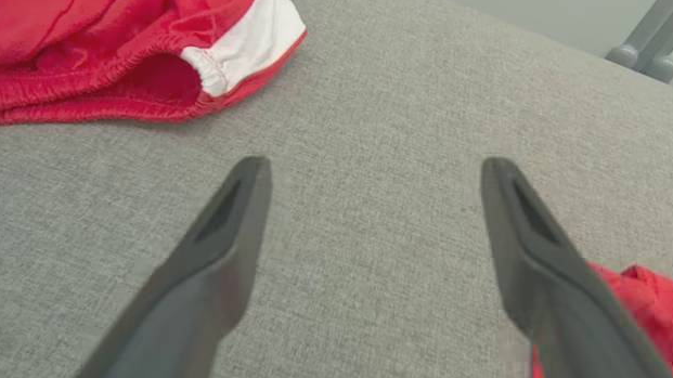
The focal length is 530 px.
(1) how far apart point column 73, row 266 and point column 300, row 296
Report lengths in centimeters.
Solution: 8.4 centimeters
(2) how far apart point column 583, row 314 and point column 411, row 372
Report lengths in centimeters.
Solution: 13.8 centimeters
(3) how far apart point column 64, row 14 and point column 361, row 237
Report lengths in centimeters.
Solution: 16.8 centimeters
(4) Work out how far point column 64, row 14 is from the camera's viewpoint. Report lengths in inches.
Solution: 9.4 inches
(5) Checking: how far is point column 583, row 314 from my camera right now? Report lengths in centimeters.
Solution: 7.1 centimeters
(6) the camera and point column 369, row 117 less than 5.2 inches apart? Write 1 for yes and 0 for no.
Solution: 0
